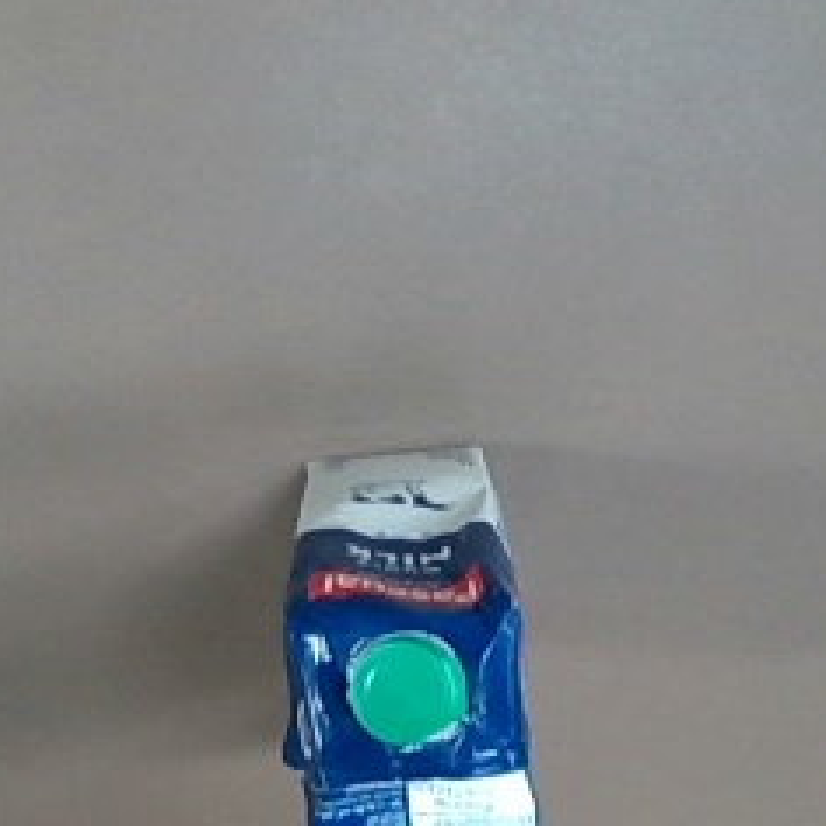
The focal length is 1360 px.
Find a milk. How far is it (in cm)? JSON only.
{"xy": [407, 666], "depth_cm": 38.8}
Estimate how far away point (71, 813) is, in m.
0.611
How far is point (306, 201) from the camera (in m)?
0.558
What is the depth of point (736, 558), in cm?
59.0
